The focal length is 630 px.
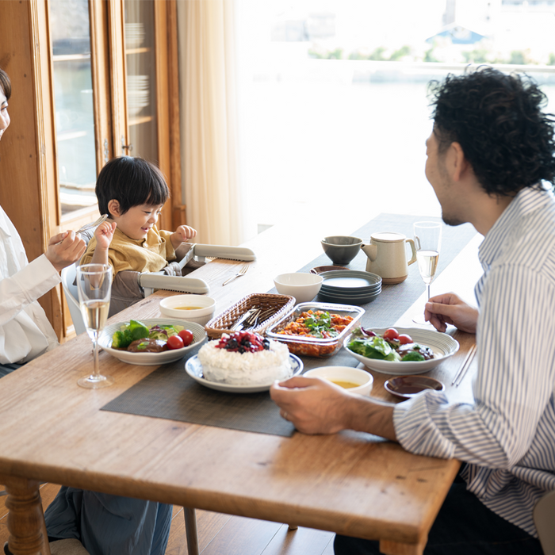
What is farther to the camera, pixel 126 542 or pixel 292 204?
pixel 292 204

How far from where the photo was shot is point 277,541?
6.41 ft

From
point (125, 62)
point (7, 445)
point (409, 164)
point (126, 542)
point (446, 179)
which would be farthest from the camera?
point (409, 164)

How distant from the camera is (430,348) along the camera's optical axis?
138 centimetres

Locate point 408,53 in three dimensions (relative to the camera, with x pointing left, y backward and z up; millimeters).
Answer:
(-799, -3855, 1364)

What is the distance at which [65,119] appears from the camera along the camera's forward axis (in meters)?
3.05

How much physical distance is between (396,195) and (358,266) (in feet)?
7.06

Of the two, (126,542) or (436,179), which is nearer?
(436,179)

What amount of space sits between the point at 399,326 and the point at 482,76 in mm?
602

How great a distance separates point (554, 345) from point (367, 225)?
164cm

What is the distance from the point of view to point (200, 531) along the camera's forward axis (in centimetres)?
197

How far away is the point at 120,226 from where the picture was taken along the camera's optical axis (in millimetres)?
2113

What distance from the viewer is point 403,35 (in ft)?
12.5

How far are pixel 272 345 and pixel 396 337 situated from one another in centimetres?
32

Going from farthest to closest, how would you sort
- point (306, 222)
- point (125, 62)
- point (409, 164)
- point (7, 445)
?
point (409, 164) → point (125, 62) → point (306, 222) → point (7, 445)

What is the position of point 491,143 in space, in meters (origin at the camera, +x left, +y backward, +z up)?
(-0.39, -1.15, 0.24)

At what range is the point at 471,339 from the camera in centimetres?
150

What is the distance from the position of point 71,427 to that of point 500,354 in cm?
72

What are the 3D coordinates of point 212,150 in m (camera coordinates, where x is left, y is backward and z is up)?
(0.43, -4.17, 0.84)

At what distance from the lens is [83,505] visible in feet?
5.00

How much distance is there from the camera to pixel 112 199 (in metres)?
2.11

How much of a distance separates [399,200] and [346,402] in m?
3.18

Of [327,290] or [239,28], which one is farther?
[239,28]
